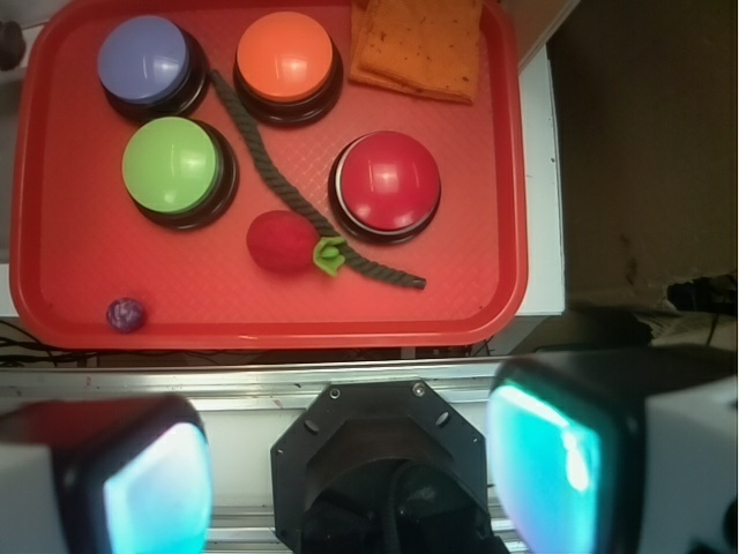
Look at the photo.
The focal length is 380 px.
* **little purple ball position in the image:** (126, 313)
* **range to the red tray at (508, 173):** 302 millimeters.
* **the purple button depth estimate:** 267 millimeters.
